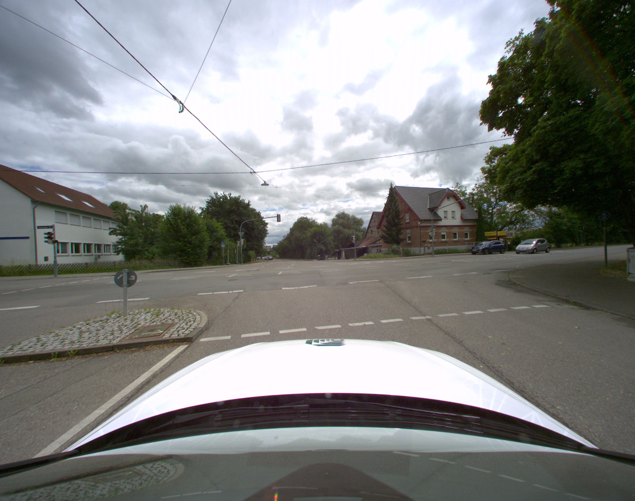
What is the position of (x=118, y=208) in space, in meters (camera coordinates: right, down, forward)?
(-54.23, -10.80, 63.46)

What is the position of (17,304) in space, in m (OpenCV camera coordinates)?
(-10.63, 1.91, 8.28)

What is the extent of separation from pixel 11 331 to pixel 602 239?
70.5m

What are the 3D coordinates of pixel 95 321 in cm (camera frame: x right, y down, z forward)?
(-469, 148, 492)

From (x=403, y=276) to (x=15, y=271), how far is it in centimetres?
2798

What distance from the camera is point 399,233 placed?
33.3 metres

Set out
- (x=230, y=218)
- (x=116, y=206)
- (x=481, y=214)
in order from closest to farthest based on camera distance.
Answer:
(x=481, y=214)
(x=230, y=218)
(x=116, y=206)

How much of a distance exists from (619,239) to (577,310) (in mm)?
66013

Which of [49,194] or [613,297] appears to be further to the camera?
[49,194]

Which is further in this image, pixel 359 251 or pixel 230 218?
pixel 359 251

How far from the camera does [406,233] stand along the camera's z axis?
35.2 m

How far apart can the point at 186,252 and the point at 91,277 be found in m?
9.00

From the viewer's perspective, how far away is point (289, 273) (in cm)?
1459

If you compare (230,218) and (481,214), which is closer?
(481,214)

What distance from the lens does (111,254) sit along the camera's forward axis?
34773mm

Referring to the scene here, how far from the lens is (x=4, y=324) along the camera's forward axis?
18.8 feet

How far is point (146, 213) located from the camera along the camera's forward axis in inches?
1287

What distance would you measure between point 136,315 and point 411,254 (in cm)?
2863

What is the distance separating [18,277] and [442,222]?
1687 inches

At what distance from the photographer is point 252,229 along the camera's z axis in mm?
50575

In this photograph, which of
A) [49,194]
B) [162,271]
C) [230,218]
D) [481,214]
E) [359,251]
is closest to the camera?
[162,271]

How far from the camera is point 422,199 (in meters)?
34.7

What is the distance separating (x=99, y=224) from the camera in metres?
32.6
